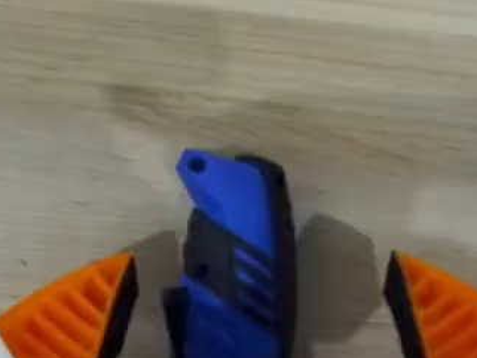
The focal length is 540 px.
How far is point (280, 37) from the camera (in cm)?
24.4
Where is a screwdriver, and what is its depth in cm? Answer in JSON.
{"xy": [234, 324], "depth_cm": 20.9}
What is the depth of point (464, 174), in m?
0.254
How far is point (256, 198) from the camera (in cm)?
20.8
